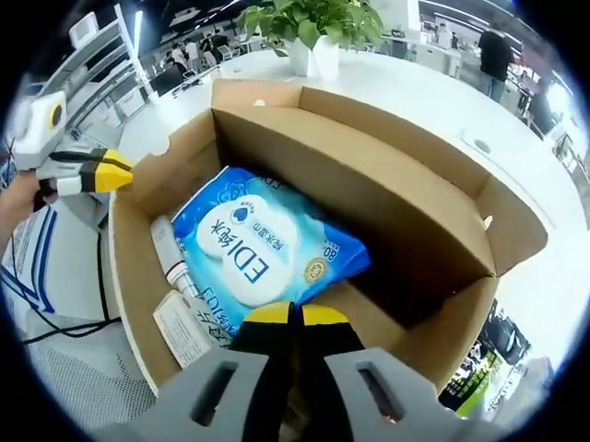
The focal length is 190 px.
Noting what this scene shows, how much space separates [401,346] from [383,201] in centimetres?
10.5

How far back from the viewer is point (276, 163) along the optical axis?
15.7cm

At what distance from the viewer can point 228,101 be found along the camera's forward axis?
203 millimetres

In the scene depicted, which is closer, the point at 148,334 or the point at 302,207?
the point at 148,334

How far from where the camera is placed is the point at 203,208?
0.185 meters

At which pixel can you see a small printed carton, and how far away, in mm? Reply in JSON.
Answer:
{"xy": [184, 331], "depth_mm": 85}

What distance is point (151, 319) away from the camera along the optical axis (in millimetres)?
88

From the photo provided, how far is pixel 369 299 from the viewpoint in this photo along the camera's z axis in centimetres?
13.6

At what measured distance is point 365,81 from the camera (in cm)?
38.4

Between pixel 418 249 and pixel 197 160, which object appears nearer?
pixel 418 249

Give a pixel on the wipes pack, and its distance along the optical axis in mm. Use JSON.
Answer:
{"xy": [248, 249], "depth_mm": 146}

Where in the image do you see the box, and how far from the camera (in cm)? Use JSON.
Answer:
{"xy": [387, 184], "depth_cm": 8.9}

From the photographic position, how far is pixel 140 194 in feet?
0.573

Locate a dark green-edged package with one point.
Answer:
(479, 369)

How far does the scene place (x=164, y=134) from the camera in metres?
0.411

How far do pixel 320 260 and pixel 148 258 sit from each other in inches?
6.17

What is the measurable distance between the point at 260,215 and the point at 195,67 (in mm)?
5493

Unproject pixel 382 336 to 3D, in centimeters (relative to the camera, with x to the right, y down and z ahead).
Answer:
(6.6, 9.1, 11.7)

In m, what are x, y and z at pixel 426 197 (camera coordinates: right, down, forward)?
(0.073, -0.011, 0.091)

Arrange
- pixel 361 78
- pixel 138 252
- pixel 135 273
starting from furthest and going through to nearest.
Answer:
pixel 361 78
pixel 138 252
pixel 135 273

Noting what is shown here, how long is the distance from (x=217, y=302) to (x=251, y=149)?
138 mm
